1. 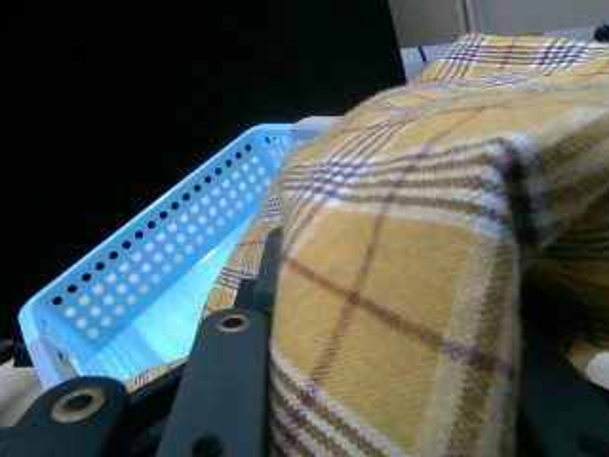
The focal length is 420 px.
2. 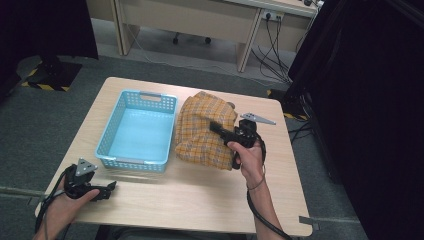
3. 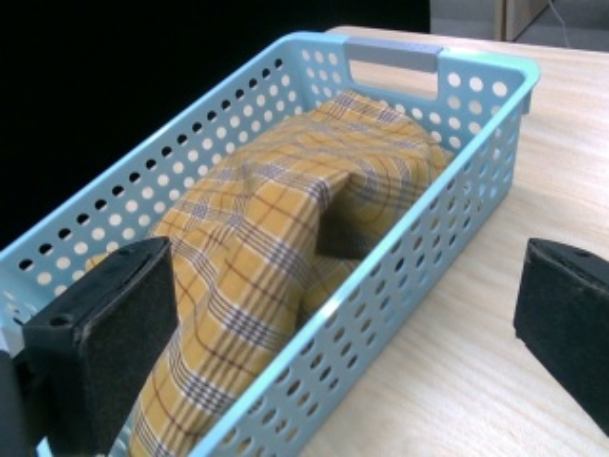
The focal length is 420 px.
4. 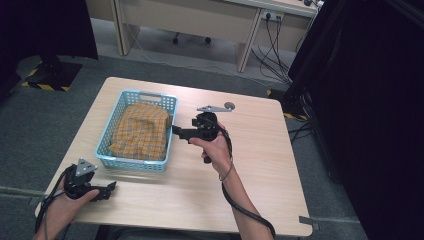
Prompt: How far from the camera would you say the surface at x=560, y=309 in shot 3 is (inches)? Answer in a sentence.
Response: From where the picture was taken, the surface at x=560, y=309 in shot 3 is about 3.1 in away.

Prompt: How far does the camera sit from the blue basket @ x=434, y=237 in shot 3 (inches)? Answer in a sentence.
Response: The image puts the blue basket @ x=434, y=237 in shot 3 at a depth of 8.5 in.

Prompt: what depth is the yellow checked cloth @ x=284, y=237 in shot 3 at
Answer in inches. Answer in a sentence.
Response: As far as I can tell, the yellow checked cloth @ x=284, y=237 in shot 3 is 6.6 in from the camera.

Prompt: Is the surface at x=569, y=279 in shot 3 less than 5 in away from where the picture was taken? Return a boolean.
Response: True

